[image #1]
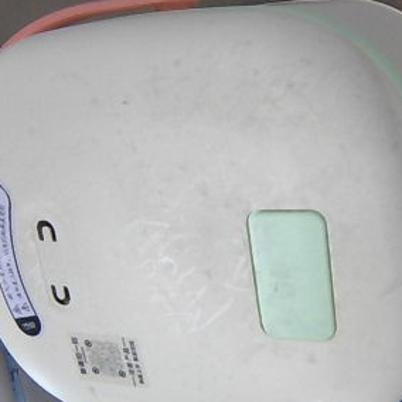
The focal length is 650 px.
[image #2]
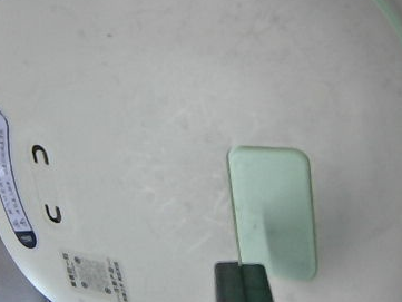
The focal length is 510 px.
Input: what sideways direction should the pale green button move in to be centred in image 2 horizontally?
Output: left
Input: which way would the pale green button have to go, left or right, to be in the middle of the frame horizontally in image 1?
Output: left
